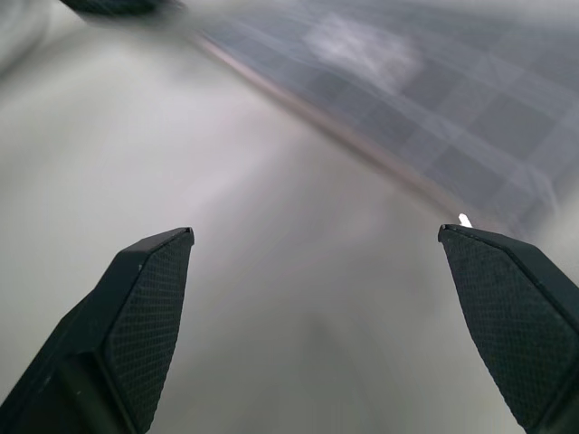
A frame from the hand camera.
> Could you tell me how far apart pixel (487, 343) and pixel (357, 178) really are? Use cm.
Close to 11.3 cm.
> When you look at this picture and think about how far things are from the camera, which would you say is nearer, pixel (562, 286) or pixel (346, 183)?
The closer one is pixel (562, 286).
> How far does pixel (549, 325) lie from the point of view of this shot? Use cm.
Close to 6.1 cm.
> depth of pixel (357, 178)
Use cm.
The camera is 18.1 cm from pixel (357, 178).
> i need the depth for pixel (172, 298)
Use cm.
Maybe 8.6 cm.
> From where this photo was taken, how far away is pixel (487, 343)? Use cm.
Pixel (487, 343) sits about 7.9 cm away.
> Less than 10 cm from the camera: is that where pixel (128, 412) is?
yes
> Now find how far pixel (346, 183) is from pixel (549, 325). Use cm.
Just about 12.6 cm.
